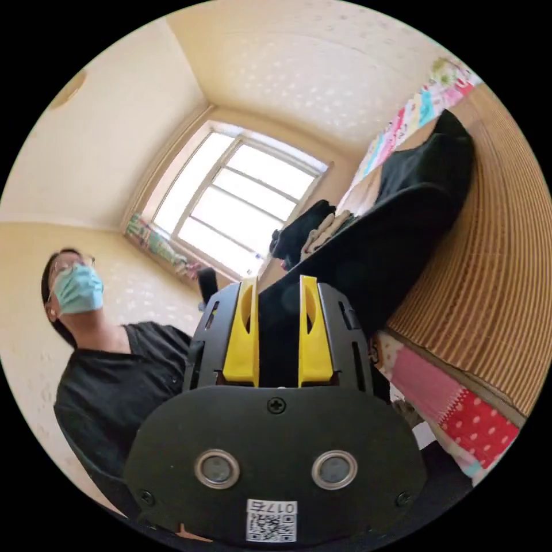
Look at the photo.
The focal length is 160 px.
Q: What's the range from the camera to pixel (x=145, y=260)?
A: 1612 mm
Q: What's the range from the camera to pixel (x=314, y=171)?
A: 1753 mm
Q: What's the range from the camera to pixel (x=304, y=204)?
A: 1663 mm
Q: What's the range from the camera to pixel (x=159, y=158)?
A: 1577 mm
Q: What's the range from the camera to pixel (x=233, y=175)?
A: 1863 mm
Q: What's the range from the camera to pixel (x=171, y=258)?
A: 1644 mm
